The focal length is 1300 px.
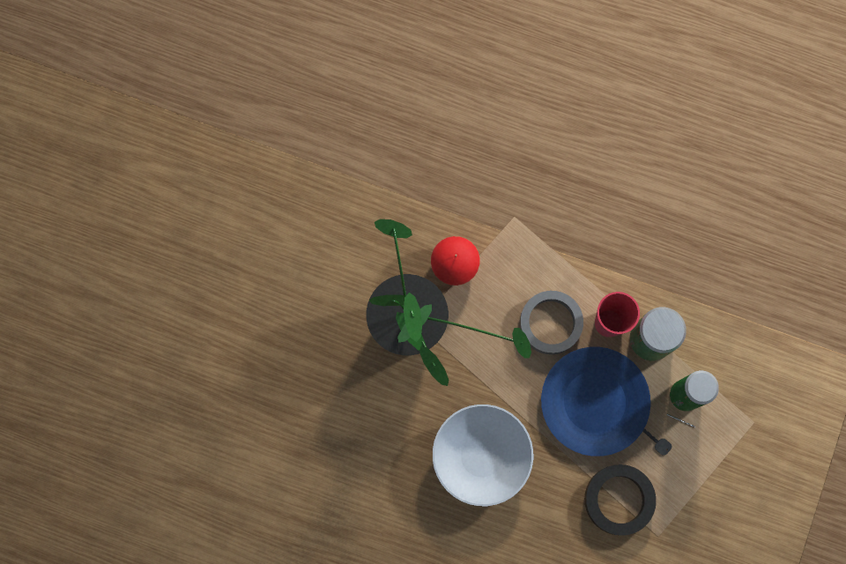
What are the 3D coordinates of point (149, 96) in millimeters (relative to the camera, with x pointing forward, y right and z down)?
(3151, -665, -451)

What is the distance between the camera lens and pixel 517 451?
2.118m

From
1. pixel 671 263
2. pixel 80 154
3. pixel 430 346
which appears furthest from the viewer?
pixel 671 263

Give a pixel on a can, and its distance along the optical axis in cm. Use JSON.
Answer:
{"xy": [694, 390], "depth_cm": 201.8}

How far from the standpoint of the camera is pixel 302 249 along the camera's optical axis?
219.5cm

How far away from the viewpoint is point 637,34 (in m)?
3.180

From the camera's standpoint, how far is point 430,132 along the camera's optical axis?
3.135 meters

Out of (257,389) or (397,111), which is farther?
(397,111)

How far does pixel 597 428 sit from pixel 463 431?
0.730 ft

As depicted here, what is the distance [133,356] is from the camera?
2.162 m

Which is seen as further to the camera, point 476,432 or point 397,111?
point 397,111

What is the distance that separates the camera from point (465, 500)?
6.810 feet

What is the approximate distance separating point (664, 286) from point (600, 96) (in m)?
0.491

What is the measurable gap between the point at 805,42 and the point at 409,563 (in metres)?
1.779

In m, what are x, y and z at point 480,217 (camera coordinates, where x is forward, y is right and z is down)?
(3.097, 0.138, -0.155)

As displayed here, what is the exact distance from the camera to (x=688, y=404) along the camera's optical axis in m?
2.061

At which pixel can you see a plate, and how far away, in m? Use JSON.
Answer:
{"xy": [596, 401], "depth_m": 2.145}

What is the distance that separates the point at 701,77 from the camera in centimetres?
316.0

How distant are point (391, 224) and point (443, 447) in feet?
1.402
